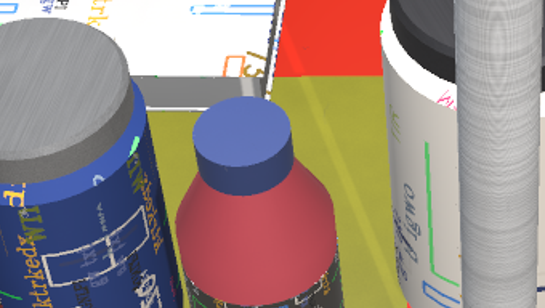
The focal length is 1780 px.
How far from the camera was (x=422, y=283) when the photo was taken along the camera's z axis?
62.5 cm

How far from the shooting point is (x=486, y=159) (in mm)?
390

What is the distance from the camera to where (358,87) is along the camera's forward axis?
73.6 centimetres

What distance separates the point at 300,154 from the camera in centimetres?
71.2
